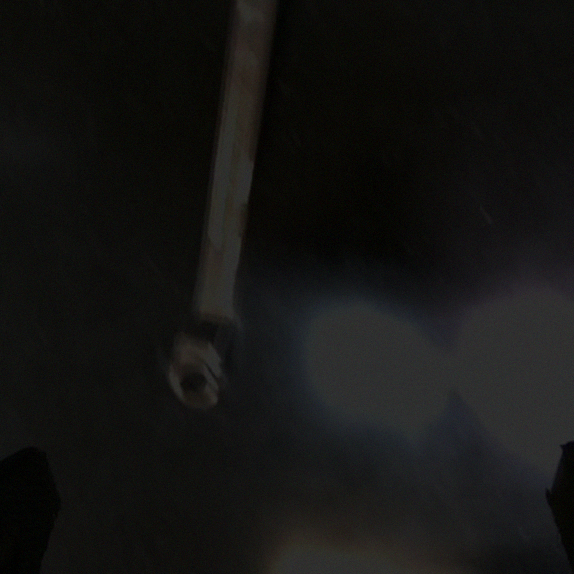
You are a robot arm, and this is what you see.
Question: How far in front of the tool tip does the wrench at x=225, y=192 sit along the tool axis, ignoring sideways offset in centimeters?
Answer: 11.3 cm along the approach axis.

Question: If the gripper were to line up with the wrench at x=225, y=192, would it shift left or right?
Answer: left

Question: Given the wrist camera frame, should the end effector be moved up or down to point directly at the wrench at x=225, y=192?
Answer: Up from the camera's view.

